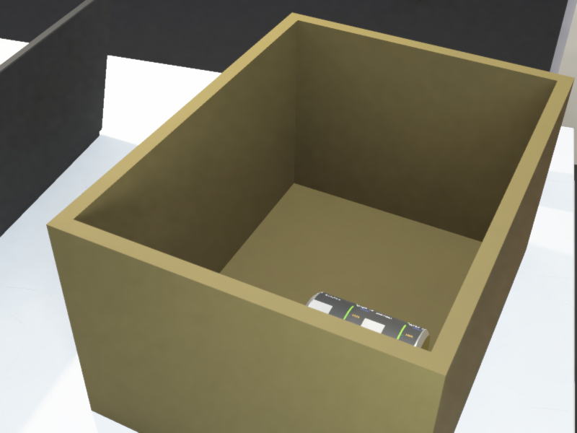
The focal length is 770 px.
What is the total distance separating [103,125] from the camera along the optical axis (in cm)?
106.1

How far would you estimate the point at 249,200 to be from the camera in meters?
0.85

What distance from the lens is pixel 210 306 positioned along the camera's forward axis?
0.53 m

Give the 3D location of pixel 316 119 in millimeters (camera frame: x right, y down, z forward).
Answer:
(32, -111, 888)

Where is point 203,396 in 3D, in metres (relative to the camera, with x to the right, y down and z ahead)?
(-0.065, 0.139, 0.597)

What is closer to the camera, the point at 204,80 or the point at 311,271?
the point at 311,271

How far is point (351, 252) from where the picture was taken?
864mm

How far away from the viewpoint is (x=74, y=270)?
0.58 m

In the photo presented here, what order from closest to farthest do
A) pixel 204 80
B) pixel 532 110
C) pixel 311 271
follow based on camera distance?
1. pixel 532 110
2. pixel 311 271
3. pixel 204 80

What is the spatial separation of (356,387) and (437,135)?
39.5 cm

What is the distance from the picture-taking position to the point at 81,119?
3.152ft

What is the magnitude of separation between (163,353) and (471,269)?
23.8cm

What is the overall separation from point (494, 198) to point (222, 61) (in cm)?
183.0

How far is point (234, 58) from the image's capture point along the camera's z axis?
2.56 metres

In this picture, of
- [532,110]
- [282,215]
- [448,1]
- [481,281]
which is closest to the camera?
[481,281]

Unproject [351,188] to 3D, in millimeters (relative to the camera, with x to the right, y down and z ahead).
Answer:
(75, -33, 924)

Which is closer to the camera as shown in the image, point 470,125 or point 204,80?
point 470,125

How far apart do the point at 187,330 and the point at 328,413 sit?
0.12 metres

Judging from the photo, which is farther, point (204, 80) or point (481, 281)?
point (204, 80)

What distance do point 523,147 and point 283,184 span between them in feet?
0.94

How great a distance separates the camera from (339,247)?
870 millimetres

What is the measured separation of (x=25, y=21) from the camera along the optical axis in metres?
2.75

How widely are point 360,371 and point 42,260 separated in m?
0.48
